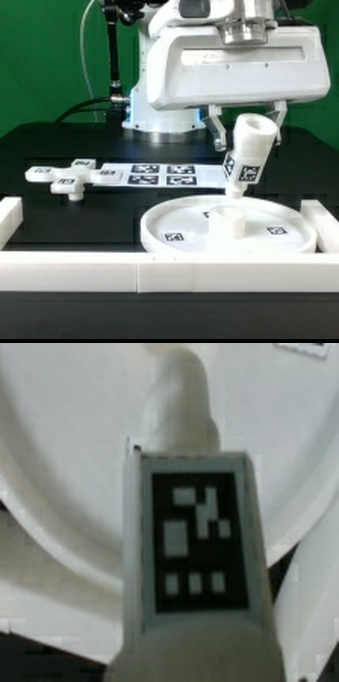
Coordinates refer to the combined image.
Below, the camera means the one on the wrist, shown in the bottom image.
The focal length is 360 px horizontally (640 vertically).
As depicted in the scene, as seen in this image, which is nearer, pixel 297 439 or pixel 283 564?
pixel 297 439

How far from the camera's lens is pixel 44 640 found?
0.193 metres

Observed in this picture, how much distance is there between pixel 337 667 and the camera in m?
0.249

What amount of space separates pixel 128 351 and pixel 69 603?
80 mm

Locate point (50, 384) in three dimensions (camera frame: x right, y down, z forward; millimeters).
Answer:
(-56, -34, 172)

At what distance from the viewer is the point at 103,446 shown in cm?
18.2

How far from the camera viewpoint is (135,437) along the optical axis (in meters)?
0.181

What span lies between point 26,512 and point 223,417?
0.102 meters

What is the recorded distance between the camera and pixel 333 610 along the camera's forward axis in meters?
0.185

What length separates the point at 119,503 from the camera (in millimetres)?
192

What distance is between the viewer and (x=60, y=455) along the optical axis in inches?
7.22

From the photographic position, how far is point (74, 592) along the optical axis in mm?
192

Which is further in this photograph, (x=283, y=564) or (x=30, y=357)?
(x=283, y=564)

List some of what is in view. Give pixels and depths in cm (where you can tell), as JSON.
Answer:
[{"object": "post", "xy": [194, 569]}, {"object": "disc", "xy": [53, 410], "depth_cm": 17.6}]

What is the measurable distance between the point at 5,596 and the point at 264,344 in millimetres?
145

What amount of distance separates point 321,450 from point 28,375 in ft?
0.461

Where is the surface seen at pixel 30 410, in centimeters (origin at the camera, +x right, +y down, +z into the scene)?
(-6.7, -2.8, 17.5)
